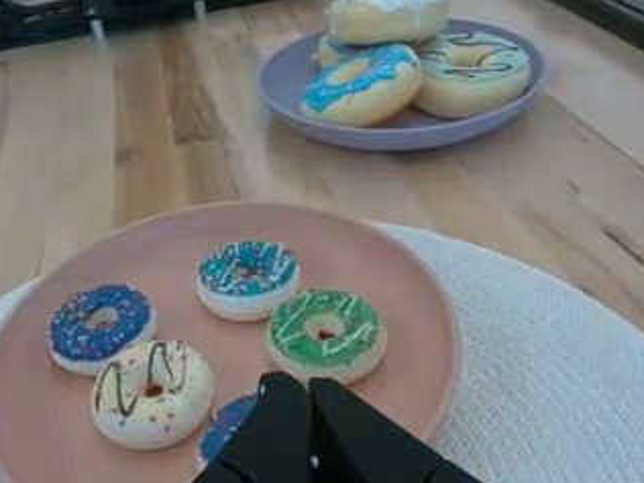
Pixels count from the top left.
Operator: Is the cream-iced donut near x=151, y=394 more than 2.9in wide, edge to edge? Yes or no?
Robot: no
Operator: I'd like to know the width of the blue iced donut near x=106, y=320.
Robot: 1.9in or so.
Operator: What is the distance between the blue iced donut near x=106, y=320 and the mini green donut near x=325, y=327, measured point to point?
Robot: Looks like 3.9in.
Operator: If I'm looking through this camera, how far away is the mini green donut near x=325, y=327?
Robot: About 11.0in from the camera.
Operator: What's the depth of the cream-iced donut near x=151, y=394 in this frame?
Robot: I'd estimate 10.5in.
